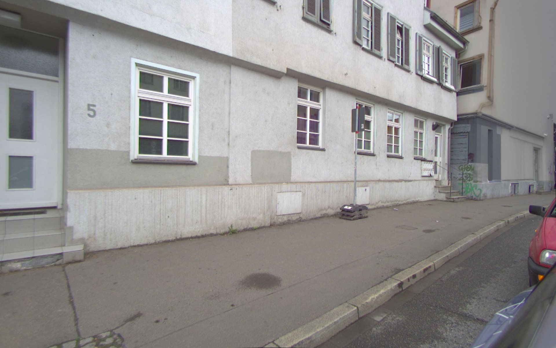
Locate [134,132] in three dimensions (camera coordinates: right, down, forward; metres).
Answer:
(-2.39, -0.62, 4.91)

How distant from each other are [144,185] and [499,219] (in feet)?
30.0

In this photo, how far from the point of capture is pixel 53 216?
426 centimetres

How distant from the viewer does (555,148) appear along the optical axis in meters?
17.9

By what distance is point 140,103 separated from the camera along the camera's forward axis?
500 cm

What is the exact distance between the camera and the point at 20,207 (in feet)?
15.3

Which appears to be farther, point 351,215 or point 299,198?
point 351,215

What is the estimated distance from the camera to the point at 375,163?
31.7ft

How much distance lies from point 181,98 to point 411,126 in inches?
363

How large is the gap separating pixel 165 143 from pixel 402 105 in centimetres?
874

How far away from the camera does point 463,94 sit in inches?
548

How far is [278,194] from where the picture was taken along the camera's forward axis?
6756 mm

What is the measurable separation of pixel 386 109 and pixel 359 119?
9.33ft

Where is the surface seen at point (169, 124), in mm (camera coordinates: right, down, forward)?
(-1969, -838, 5404)

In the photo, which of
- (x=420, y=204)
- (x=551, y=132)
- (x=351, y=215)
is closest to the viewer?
(x=351, y=215)

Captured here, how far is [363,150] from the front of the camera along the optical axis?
30.6ft

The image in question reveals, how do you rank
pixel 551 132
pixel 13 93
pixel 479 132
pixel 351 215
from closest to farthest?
1. pixel 13 93
2. pixel 351 215
3. pixel 479 132
4. pixel 551 132

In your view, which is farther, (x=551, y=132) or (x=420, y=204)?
(x=551, y=132)

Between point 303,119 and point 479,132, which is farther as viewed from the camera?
point 479,132

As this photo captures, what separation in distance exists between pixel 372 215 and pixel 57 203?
7358 mm

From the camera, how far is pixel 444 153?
13.5 meters

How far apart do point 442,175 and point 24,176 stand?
1489cm

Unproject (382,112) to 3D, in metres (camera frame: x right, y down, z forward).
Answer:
(3.77, -1.93, 9.95)
